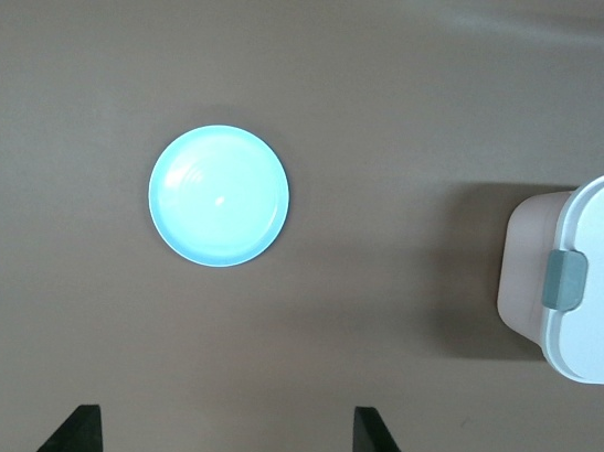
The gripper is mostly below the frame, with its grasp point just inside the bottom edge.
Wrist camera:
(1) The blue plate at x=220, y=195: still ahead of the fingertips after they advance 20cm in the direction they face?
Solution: Yes.
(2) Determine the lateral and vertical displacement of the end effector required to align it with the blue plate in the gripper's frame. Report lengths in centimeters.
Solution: Left by 3.6cm, up by 12.5cm.
